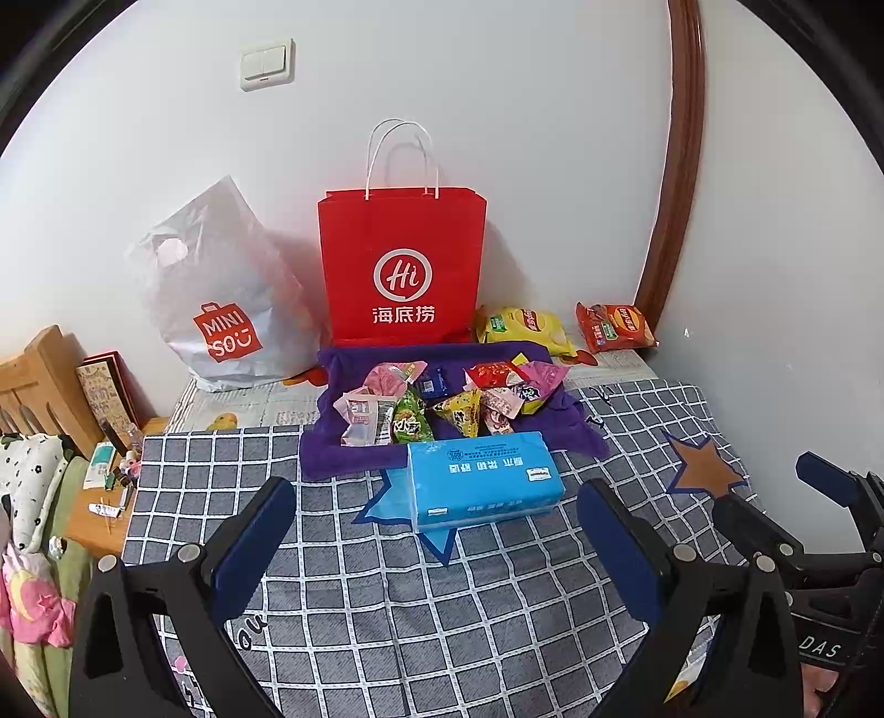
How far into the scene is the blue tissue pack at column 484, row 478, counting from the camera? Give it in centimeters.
Roughly 33.1 centimeters.
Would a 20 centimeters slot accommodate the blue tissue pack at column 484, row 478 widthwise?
Yep.
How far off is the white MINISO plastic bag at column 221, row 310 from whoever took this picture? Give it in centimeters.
Roughly 39.8 centimeters.
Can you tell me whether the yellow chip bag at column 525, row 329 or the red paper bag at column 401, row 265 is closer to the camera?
The red paper bag.
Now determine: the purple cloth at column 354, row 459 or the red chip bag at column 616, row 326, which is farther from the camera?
The red chip bag.
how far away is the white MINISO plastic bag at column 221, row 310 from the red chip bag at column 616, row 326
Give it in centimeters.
Roughly 72.8 centimeters.
